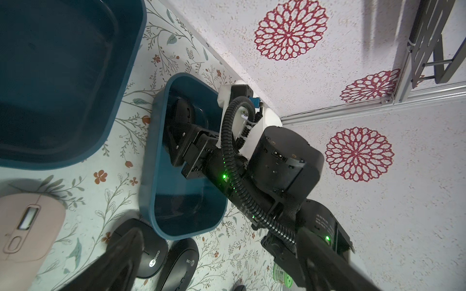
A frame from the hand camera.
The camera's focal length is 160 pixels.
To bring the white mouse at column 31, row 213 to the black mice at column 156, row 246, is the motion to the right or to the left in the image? Right.
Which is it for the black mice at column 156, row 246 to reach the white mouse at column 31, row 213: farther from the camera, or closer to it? Farther.
